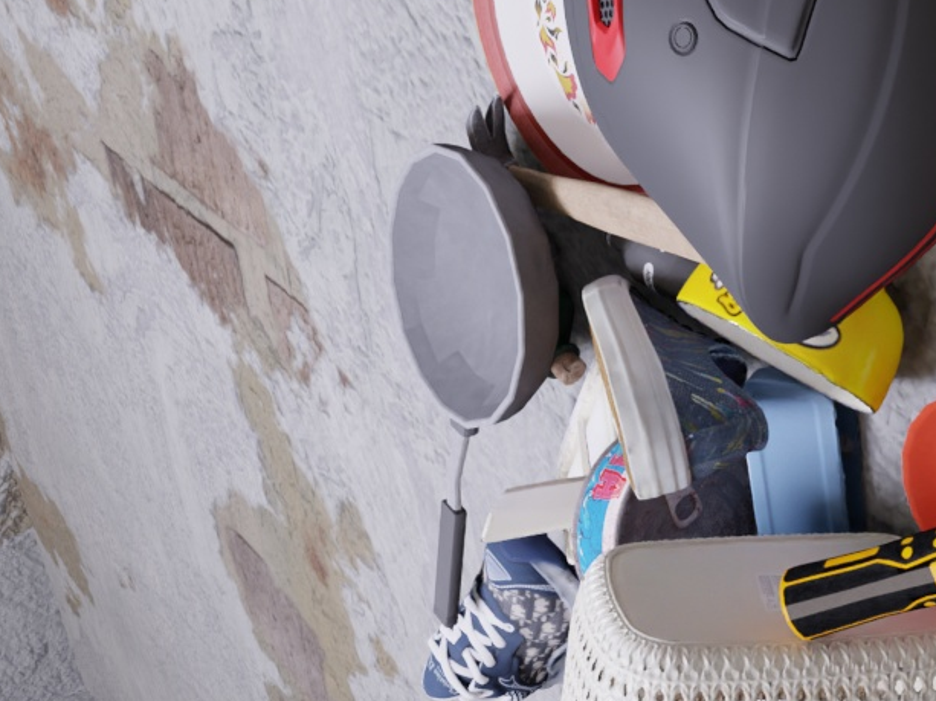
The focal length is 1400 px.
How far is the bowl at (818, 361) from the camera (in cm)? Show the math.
Opposite edges: (695, 266), (896, 375)
Physical size parallel to the image plane ≈ 11.6 cm
Size in pixels = √((896 − 695)² + (375 − 266)²) = 229 px
Depth = focal length × physical size / size in pixels = 1400 × 11.6 / 229 = 70.9 cm
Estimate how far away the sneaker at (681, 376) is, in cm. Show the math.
Opposite edges: (588, 284), (709, 474)
Physical size parallel to the image plane ≈ 12.7 cm
Size in pixels = √((709 − 588)² + (474 − 284)²) = 225 px
Depth = focal length × physical size / size in pixels = 1400 × 12.7 / 225 = 79.0 cm
